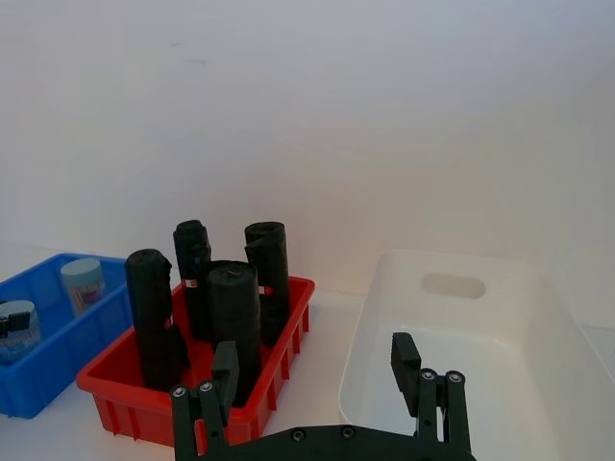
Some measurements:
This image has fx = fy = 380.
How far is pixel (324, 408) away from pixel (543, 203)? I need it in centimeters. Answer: It comes to 37.2 cm.
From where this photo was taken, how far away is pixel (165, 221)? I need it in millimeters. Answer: 664 mm from the camera.
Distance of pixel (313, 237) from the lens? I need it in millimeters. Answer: 597 mm, roughly.
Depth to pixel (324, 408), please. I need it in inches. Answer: The camera is 16.0 in from pixel (324, 408).
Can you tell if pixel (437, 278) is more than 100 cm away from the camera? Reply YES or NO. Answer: NO.
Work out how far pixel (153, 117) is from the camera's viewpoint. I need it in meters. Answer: Approximately 0.596 m.
